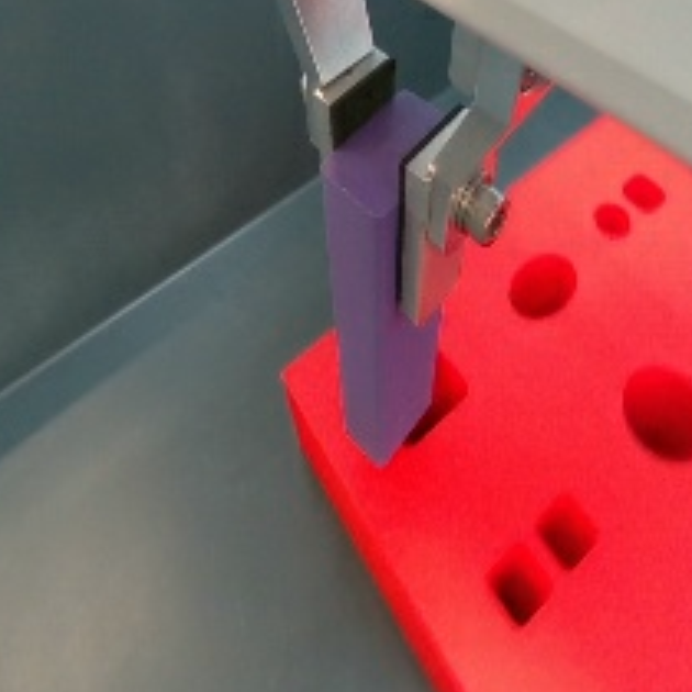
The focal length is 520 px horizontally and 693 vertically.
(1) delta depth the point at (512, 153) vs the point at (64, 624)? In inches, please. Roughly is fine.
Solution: approx. 5 inches
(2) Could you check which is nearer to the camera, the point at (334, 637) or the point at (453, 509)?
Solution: the point at (453, 509)
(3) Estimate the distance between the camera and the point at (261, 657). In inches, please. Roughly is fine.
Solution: approx. 9 inches
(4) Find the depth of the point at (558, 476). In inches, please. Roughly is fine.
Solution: approx. 8 inches
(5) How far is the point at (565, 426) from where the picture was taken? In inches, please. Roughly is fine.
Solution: approx. 8 inches
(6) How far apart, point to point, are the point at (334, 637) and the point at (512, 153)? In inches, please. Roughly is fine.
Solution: approx. 11 inches
